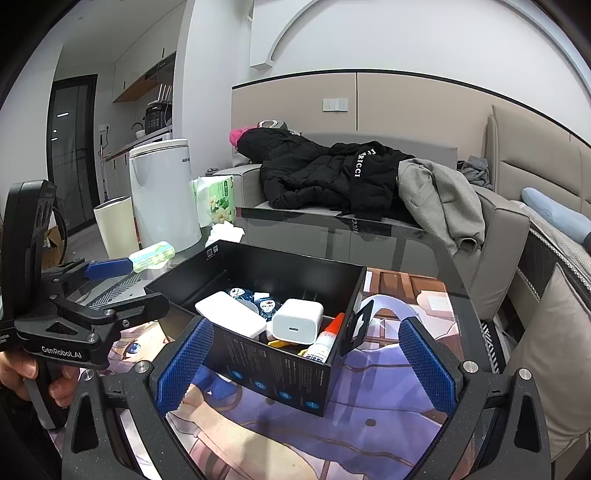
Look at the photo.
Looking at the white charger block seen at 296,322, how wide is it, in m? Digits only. 0.043
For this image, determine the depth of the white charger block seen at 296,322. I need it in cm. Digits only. 19.6
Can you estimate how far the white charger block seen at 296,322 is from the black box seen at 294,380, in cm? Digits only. 7.1
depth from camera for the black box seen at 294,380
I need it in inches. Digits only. 5.0
